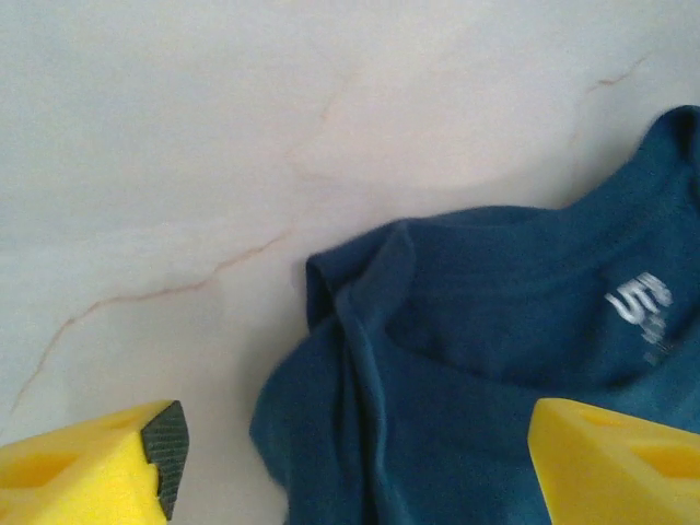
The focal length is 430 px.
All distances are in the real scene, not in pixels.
| pixel (226, 509) ↔ pixel (312, 168) distance | 116 millimetres |
| straight-line distance pixel (245, 498) to pixel (73, 96) | 135 millimetres |
| pixel (312, 168) camera depth | 155 millimetres |
| pixel (520, 314) distance to camera | 143 millimetres |
| camera range to pixel (73, 96) | 129 millimetres |
